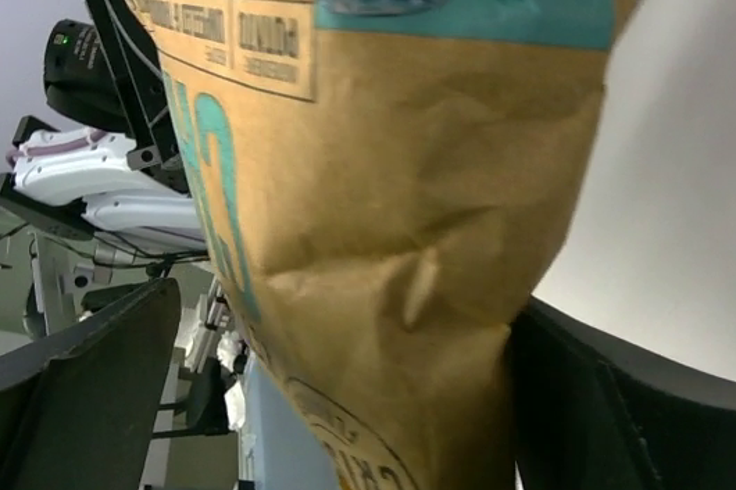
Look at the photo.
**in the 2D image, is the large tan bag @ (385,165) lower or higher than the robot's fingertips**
higher

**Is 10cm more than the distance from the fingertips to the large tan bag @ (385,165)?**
yes

